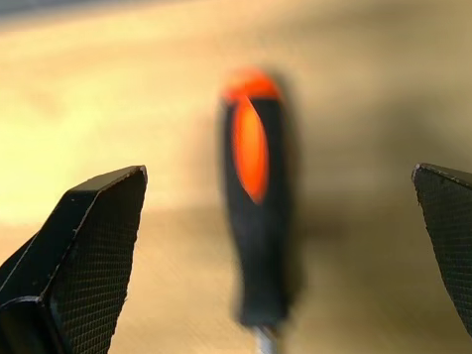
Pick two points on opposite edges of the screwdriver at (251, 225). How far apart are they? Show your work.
True span ~ 2.1 cm
Opposite edges: (230, 227), (290, 223)
Apparent span = sqrt((290 - 230)**2 + (227 - 223)**2) = 60 px
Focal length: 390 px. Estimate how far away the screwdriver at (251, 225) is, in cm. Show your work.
Distance = focal length * true span / apparent span = 390 * 2.1 / 60 = 13.7 cm
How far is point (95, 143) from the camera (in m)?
0.173
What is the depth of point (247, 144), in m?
0.140
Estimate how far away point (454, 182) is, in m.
0.082
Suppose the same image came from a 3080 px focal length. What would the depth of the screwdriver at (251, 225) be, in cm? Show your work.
Distance = focal length * true span / apparent span = 3080 * 2.1 / 60 = 107.8 cm
